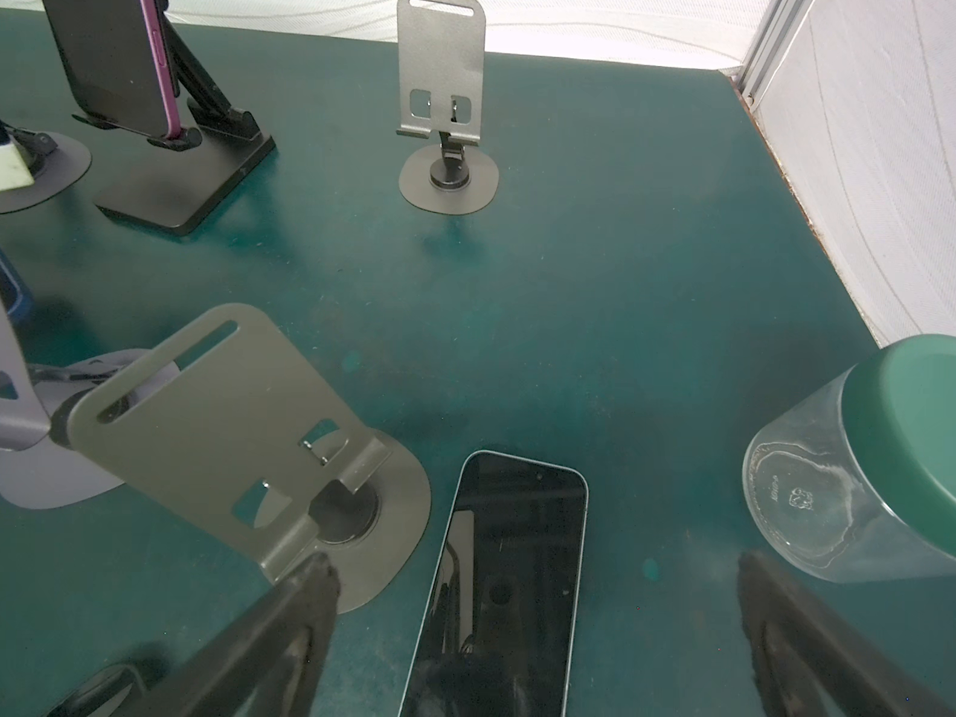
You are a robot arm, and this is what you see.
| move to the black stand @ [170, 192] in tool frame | Left by 270 millimeters, then up by 44 millimeters, then forward by 260 millimeters. |
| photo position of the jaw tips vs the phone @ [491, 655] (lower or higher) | Higher. |
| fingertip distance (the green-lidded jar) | 147 millimeters. |
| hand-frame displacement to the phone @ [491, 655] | Left by 19 millimeters, then down by 120 millimeters, then forward by 47 millimeters. |
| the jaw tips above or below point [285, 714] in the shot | Above. |
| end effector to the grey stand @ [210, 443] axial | 47 millimeters. |
